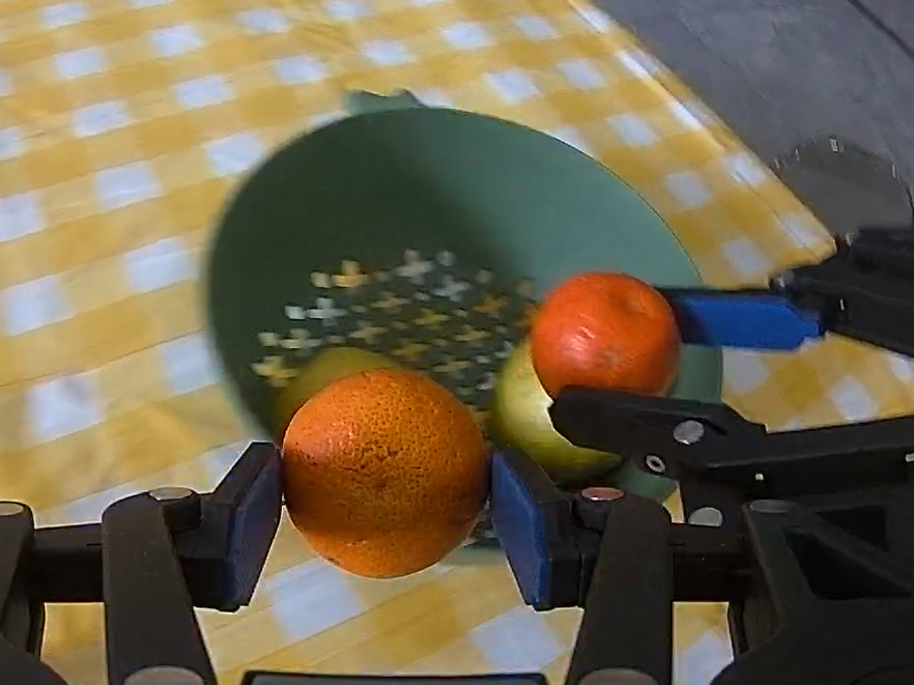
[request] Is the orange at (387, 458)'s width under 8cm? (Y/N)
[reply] Y
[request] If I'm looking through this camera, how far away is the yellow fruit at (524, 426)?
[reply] 28.8cm, roughly.
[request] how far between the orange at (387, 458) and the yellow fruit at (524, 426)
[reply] Around 16.1cm.
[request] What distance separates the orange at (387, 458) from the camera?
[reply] Maybe 13.7cm.
